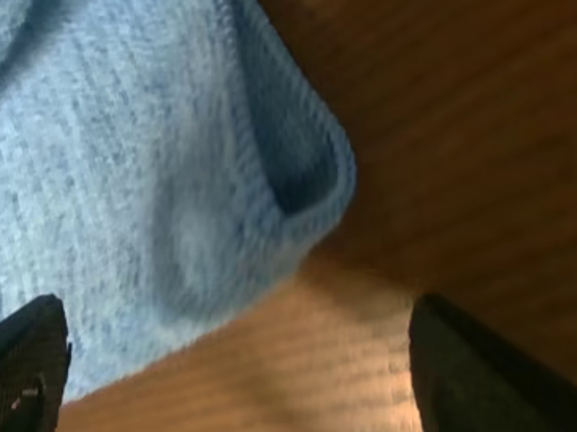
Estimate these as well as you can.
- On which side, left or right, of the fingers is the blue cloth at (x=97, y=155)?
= left
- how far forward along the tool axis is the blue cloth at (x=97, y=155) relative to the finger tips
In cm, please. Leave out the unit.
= 5.3
